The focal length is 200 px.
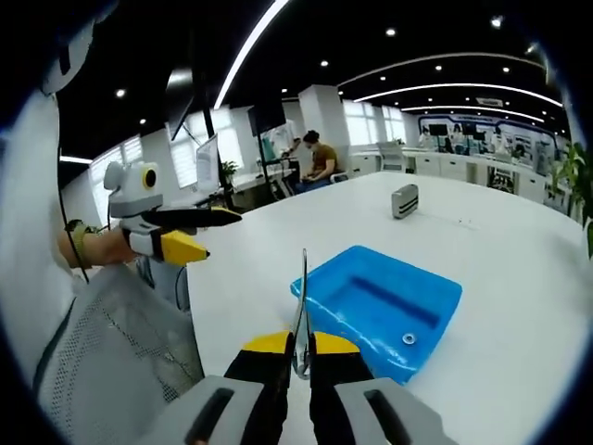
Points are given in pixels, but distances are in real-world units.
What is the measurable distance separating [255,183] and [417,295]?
6.812 feet

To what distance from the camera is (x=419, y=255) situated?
11.77 inches

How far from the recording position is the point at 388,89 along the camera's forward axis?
11.365 feet

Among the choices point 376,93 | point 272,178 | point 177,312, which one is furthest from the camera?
point 376,93

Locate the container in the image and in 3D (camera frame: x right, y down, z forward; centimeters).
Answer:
[380, 307], at (10.3, 8.9, 22.1)

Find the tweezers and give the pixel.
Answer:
[303, 297]

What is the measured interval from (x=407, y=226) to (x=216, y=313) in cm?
42.7

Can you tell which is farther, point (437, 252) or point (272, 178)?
point (272, 178)

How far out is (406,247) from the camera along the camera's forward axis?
33.2 centimetres

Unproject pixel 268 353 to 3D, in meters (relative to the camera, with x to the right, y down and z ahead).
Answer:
(-0.013, 0.051, 0.073)

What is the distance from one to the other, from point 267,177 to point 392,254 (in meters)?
1.74

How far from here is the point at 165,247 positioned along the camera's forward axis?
0.15 metres

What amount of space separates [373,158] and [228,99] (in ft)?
10.96

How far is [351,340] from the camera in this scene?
157 millimetres

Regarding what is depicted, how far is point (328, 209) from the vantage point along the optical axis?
24.21 inches

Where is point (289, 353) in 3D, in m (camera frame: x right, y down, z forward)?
(-0.004, 0.054, 0.079)

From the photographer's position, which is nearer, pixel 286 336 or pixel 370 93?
pixel 286 336

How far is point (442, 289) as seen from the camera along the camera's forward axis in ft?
0.54

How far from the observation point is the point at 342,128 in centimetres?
347.5
